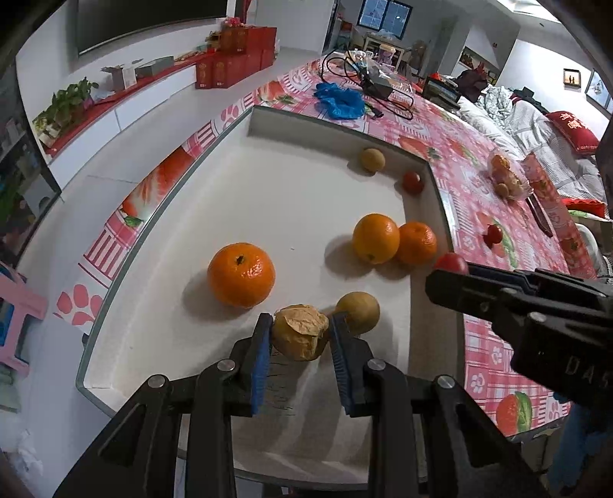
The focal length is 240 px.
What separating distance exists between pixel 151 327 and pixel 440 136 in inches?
21.26

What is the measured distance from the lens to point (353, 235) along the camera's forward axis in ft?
0.526

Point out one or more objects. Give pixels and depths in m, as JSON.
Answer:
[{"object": "white tray", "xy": [268, 199], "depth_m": 0.190}, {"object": "papery yellow fruit", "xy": [301, 335], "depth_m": 0.101}, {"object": "small tan fruit", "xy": [358, 312], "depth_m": 0.126}]

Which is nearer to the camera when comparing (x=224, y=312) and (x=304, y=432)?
(x=304, y=432)

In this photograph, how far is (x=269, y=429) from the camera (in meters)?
0.105

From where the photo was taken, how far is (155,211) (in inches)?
5.00

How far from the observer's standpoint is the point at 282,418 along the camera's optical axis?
11.0 centimetres

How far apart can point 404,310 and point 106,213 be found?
1.176 m

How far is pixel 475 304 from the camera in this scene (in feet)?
0.270

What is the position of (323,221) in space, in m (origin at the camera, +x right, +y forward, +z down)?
(0.018, 0.187, -0.032)

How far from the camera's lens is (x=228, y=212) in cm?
17.6

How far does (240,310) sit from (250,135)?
197mm

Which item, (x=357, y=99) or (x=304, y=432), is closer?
(x=304, y=432)

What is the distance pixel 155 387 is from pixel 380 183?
250mm

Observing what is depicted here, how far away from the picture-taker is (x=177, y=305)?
0.132m

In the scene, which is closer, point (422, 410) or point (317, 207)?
point (422, 410)

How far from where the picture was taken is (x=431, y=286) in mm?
108

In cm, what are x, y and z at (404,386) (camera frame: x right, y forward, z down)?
(3.4, 6.3, 4.1)
